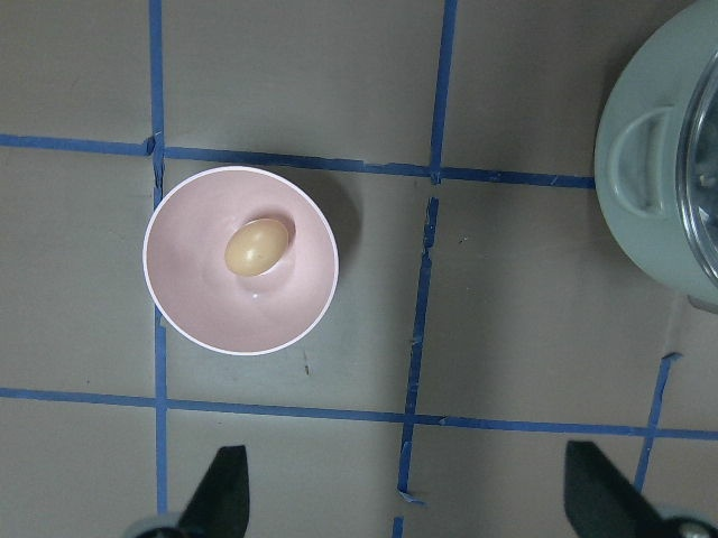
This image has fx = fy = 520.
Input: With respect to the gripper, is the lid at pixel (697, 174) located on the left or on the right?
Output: right
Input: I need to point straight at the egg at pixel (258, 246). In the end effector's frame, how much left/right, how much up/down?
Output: left: 9.9 centimetres; up: 4.8 centimetres
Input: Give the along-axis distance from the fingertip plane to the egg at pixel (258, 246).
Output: approx. 26.9 centimetres
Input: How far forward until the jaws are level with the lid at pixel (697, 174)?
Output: approx. 18.0 centimetres
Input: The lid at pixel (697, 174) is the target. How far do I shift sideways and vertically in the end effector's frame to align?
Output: right: 19.7 centimetres; up: 9.9 centimetres
